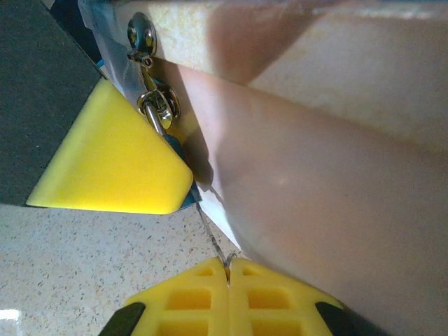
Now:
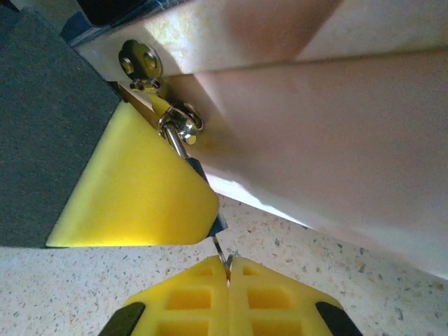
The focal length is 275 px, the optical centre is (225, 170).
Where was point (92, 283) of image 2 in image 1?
[117, 259]
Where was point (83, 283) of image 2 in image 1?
[108, 258]
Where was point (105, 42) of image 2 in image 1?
moved
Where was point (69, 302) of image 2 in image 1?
[94, 275]
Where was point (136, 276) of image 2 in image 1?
[160, 254]
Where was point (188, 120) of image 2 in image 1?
moved
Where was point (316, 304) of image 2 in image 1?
on the gripper
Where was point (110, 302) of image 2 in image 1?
[135, 275]
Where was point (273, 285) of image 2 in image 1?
on the gripper
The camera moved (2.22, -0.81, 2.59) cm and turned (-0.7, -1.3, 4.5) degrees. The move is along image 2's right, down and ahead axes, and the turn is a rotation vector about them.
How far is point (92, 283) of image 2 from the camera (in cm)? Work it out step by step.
Match in image 1: (117, 259)
Lens distortion: small
With the camera's turn undone = (117, 259) rotated by (0.7, 1.3, -4.5) degrees = (132, 262)
Shift in x = 132 - 92 = 40 px
Pixels from centre = 132 - 225 = -93 px
Depth = (focal length * move right - pixels from centre * move ahead) / shift = (275 * 2.22 - (-93) * 2.59) / 40 = (610.5 - (-240.87)) / 40 = 851.37 / 40 = 21.3 cm
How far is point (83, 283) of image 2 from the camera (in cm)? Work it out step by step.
Match in image 1: (108, 258)
Lens distortion: small
With the camera's turn undone = (108, 258) rotated by (0.7, 1.3, -4.5) degrees = (123, 262)
Shift in x = 123 - 83 = 40 px
Pixels from centre = 123 - 225 = -102 px
Depth = (focal length * move right - pixels from centre * move ahead) / shift = (275 * 2.22 - (-102) * 2.59) / 40 = (610.5 - (-264.18)) / 40 = 874.68 / 40 = 21.9 cm
